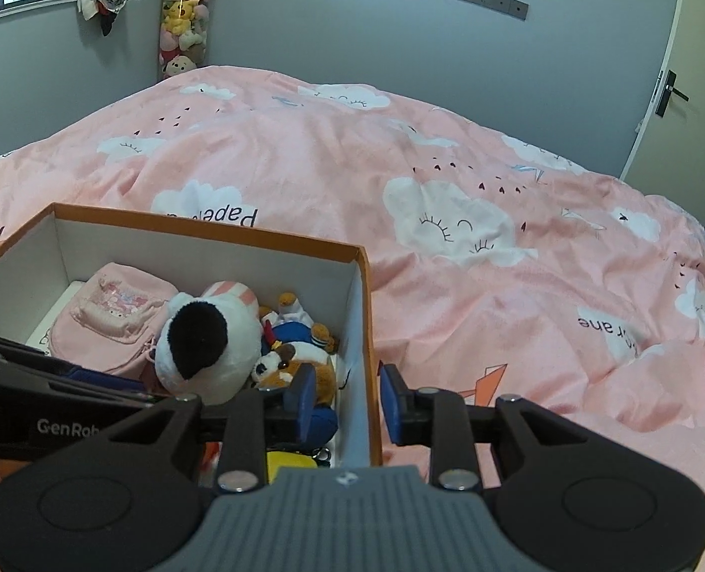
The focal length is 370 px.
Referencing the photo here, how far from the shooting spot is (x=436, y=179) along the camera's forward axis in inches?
19.66

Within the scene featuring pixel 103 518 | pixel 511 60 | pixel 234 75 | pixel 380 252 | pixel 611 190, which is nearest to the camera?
pixel 103 518

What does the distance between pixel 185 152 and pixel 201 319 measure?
1.056 feet

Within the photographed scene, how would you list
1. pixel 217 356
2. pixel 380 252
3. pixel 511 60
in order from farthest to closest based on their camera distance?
pixel 511 60 → pixel 380 252 → pixel 217 356

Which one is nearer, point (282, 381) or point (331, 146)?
point (282, 381)

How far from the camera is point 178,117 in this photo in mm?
654

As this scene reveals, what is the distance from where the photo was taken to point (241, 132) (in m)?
0.444

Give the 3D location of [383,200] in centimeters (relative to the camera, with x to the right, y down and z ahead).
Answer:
(3.8, -10.4, 45.0)

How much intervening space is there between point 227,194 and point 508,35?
169.5 centimetres

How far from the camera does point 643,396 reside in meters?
0.252

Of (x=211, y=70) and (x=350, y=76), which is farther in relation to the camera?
(x=350, y=76)

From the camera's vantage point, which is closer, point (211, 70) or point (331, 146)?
point (331, 146)

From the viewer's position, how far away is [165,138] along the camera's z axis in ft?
1.909

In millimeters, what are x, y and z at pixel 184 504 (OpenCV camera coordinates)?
(-26, 34, 48)

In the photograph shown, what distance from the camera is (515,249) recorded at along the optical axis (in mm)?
446

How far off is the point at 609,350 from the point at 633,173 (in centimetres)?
181.7

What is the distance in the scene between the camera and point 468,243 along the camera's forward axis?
18.47 inches

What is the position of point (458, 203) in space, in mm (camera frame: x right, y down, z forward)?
(144, -112, 491)

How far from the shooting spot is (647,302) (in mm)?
439

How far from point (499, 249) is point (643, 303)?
26.1 cm

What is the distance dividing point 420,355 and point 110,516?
0.275 metres

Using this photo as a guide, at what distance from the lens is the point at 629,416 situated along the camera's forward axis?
0.789ft

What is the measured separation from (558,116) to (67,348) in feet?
6.571
